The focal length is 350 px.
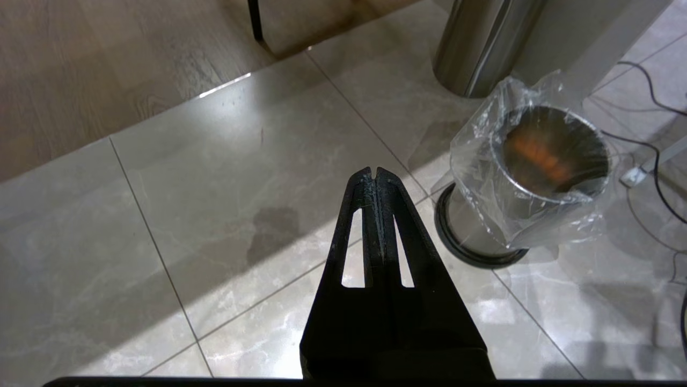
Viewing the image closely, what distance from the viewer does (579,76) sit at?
2.974 feet

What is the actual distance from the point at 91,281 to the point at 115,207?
182 millimetres

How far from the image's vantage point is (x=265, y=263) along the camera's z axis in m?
0.79

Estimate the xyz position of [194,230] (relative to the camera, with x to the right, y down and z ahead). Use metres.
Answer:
(-0.352, 0.069, 0.817)

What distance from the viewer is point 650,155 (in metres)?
0.93

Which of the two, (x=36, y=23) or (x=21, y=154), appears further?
(x=36, y=23)

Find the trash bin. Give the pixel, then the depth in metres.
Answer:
(515, 215), 0.549 metres

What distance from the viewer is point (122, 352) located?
2.291 feet

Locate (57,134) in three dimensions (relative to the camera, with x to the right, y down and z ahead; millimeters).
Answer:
(-790, -185, 948)

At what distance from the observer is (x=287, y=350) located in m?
0.70

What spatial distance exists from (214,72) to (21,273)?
2.320 ft

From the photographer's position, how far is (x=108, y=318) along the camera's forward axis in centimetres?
72.8

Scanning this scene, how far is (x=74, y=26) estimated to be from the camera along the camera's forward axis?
1.17m

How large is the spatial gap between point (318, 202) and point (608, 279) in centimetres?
68.9

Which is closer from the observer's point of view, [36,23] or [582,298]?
[582,298]

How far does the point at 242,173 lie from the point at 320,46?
52.4 cm

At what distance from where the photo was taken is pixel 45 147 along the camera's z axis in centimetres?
92.9

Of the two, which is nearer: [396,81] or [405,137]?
[405,137]
